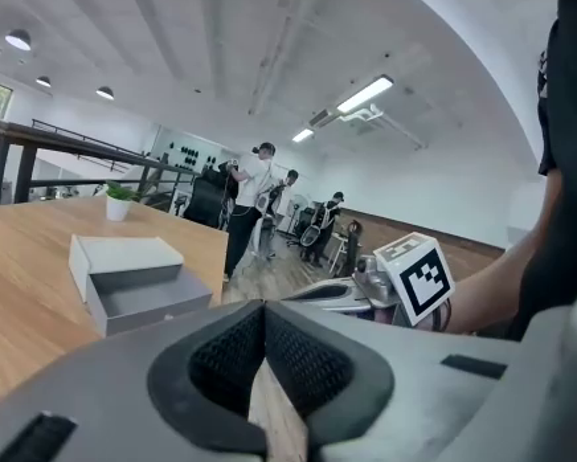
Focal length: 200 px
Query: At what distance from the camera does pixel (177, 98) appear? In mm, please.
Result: 4419 mm
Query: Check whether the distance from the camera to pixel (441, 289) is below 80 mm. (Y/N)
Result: N
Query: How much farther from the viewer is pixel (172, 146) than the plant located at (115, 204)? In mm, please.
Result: 4066 mm
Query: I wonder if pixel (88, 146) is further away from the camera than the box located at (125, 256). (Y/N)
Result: Y
